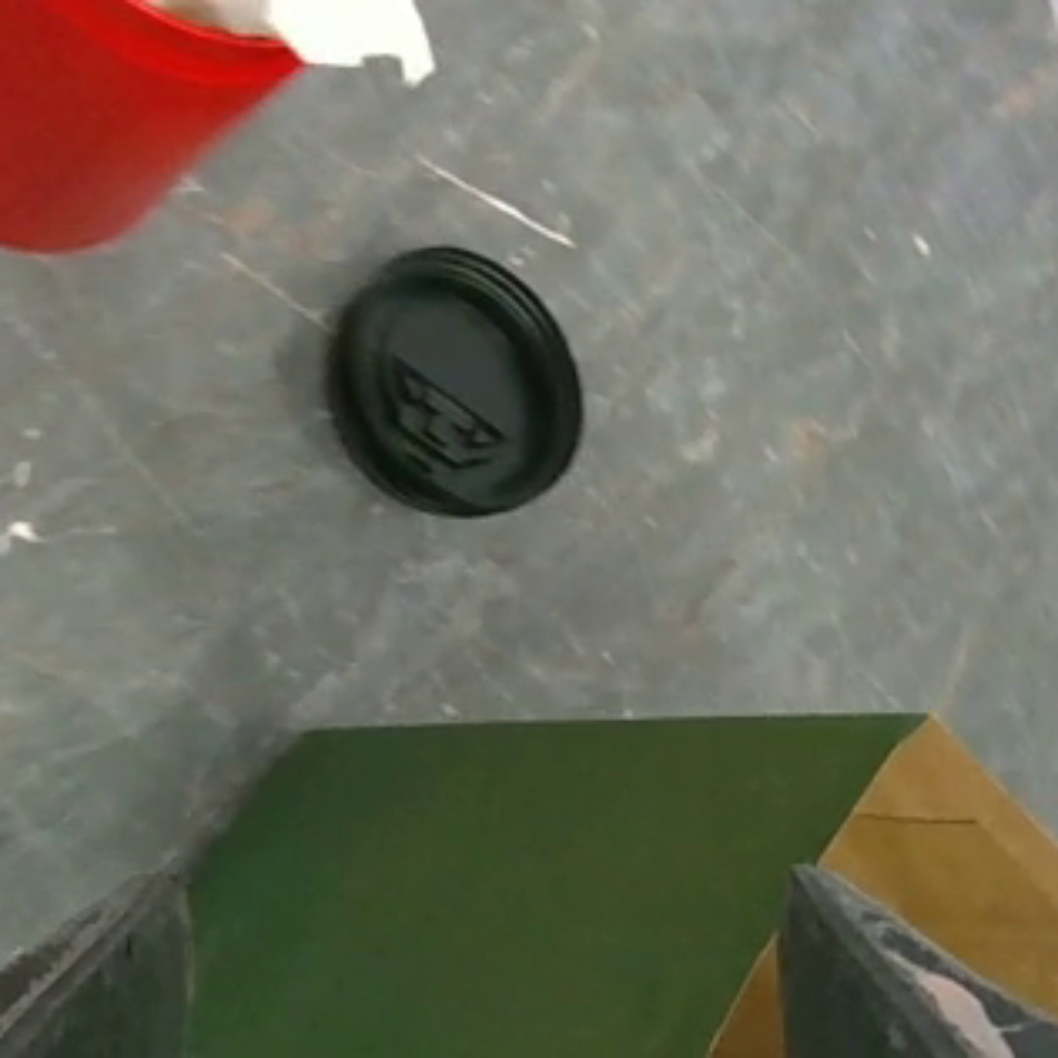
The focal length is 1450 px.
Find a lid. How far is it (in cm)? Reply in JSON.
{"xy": [457, 376], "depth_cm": 50.2}
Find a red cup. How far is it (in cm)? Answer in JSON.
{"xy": [41, 98], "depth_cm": 34.8}
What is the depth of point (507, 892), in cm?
31.8
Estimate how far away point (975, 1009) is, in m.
0.10
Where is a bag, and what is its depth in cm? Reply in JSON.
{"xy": [487, 892], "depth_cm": 32.4}
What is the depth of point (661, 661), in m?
0.57
